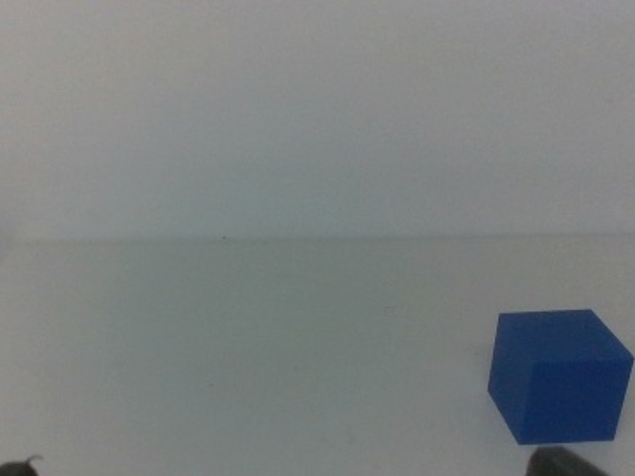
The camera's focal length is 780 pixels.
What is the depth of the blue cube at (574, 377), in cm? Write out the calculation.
Actual span ≈ 6.9 cm
Endpoints: (490, 377), (628, 377)
Span in pixels = 628 - 490 = 138 px
Depth = focal length × actual span / span in pixels = 780 × 6.9 / 138 = 39.0 cm
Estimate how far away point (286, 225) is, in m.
0.625
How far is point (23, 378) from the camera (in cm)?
46.4
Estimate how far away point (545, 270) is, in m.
0.575
